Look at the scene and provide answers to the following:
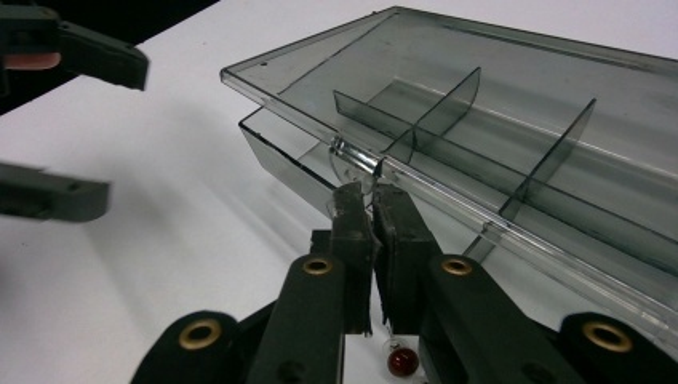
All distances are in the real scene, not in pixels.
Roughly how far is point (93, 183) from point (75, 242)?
4.28 inches

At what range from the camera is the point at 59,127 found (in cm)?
31.0

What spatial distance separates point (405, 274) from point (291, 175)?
4.02 inches

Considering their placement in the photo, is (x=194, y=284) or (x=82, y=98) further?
(x=82, y=98)

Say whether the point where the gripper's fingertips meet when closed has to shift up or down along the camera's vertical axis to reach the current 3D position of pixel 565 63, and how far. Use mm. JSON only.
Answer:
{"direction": "up", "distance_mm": 66}

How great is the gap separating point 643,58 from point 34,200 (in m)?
0.241

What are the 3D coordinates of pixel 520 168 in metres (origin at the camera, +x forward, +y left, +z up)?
(0.174, -0.092, 0.011)

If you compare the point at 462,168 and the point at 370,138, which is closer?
the point at 462,168

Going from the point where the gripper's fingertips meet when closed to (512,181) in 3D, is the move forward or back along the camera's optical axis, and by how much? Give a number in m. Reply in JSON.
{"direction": "forward", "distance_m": 0.037}

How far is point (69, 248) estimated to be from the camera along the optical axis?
20.9 centimetres

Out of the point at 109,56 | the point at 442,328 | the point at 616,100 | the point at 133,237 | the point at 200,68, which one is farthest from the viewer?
the point at 200,68

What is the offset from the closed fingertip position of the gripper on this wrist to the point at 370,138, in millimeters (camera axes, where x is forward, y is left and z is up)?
(95, -10, 38)

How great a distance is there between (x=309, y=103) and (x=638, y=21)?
0.228 metres

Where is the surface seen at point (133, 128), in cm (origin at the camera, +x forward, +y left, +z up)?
(28.2, 16.7, 5.1)

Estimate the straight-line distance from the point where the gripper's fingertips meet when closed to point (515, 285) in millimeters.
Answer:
74

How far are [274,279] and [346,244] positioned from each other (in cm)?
10.4

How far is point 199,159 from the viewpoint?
0.781 feet

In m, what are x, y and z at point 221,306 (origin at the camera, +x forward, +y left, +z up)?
(0.163, 0.055, -0.054)

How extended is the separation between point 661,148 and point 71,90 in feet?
1.558

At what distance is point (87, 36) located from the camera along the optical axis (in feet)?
0.571

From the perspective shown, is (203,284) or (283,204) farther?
(283,204)

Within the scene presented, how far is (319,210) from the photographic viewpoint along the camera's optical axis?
0.579ft

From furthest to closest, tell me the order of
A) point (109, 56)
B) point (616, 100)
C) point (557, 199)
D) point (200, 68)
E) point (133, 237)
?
1. point (200, 68)
2. point (133, 237)
3. point (109, 56)
4. point (616, 100)
5. point (557, 199)

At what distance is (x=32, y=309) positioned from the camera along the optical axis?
185 mm

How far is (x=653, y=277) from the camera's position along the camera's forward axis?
0.126 m

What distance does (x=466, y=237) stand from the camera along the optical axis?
0.153 m

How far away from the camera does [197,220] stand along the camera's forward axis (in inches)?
7.93
